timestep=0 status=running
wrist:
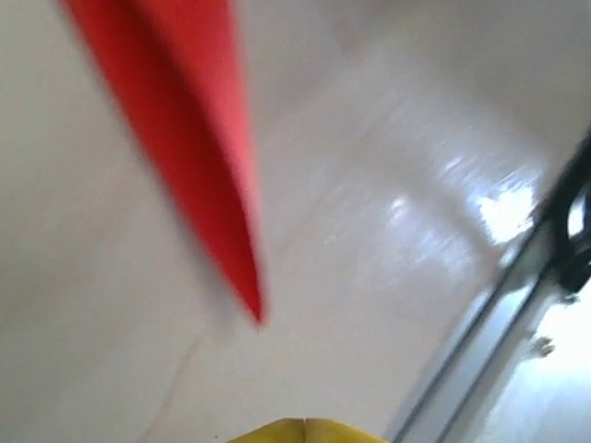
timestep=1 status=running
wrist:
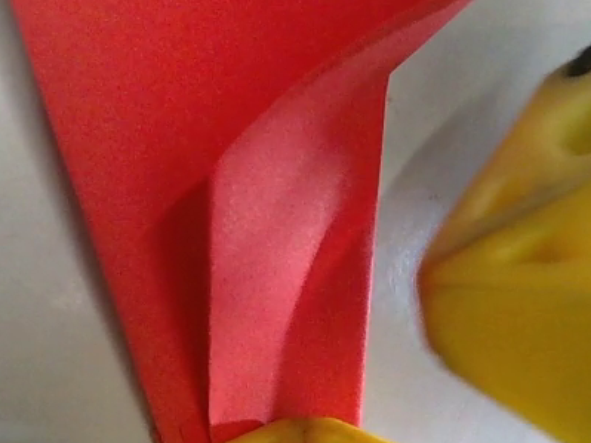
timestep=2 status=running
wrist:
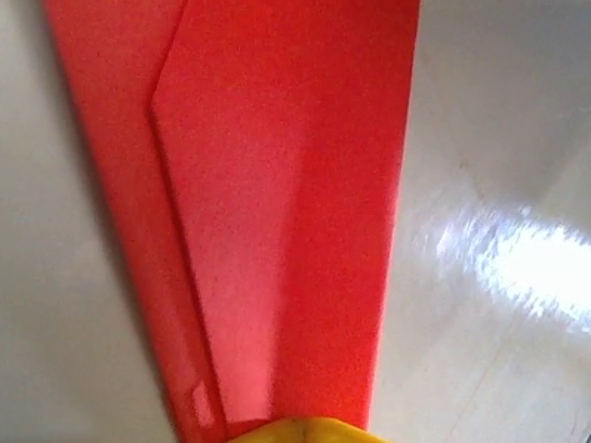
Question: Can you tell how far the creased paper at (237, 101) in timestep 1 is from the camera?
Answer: Estimated at 7.5 centimeters.

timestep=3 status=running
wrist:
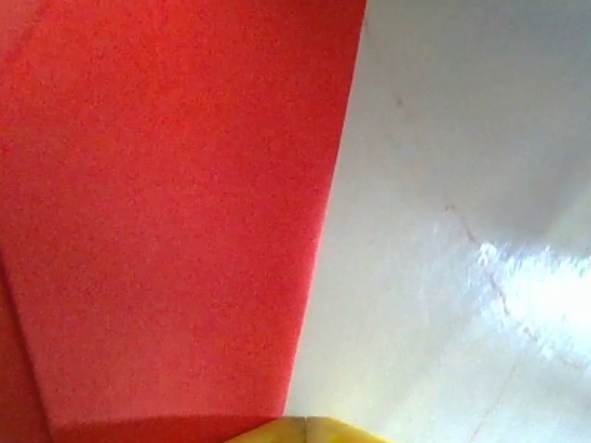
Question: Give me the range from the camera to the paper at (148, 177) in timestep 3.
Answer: Maybe 6.8 centimeters.

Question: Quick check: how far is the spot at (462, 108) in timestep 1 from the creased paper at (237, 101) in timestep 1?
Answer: Straight line: 6.1 centimeters.

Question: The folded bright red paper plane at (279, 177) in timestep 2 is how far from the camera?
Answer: Depth: 8.0 centimeters.

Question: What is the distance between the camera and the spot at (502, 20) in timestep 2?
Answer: Around 11.3 centimeters.

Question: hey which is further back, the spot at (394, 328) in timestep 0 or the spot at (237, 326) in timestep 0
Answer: The spot at (394, 328) in timestep 0 is the farther one.

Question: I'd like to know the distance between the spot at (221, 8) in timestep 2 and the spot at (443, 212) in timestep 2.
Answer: Roughly 6.3 centimeters in a straight line.

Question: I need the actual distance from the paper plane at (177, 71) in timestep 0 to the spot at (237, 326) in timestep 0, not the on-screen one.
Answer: Around 5.9 centimeters.

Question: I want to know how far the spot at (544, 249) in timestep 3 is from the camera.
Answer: The depth is 13.5 centimeters.

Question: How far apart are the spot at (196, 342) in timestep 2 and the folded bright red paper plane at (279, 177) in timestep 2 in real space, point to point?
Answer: That's roughly 2.5 centimeters.

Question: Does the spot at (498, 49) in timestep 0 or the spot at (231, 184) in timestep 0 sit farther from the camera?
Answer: The spot at (498, 49) in timestep 0 is further away.

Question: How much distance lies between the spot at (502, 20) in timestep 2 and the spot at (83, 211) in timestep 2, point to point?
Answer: 9.0 centimeters

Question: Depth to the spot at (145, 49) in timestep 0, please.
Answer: 10.4 centimeters, roughly.

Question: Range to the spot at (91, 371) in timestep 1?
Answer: Estimated at 6.8 centimeters.

